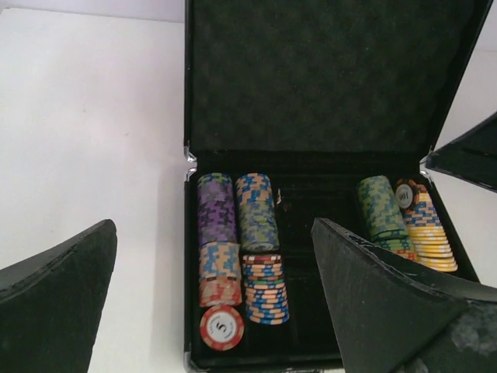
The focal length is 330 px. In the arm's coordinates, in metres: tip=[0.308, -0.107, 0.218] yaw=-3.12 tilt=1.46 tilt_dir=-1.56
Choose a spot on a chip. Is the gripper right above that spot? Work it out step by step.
Chip: pixel (222, 322)
Spot straight below the gripper: (196, 317)
Offset right in the image ≈ 0.024 m
Offset up in the image ≈ -0.004 m
Image right, in the arm's axes = (cos(yaw), sin(yaw)) = (cos(-3.12), sin(-3.12)) = (-1.000, -0.022)
Image up, in the arm's axes = (-sin(yaw), cos(yaw)) = (0.022, -1.000)
Move = offset right · image right + offset up · image up = 0.024 · (-1.000, -0.022) + (-0.004) · (0.022, -1.000) = (-0.024, 0.003) m
Target = tip + move = (0.308, -0.107) + (-0.024, 0.003) = (0.284, -0.104) m
Distance to move = √((-0.024)² + 0.003²) = 0.024 m
Lined up (within 0.02 m)? 0.024 ≥ 0.02, so no
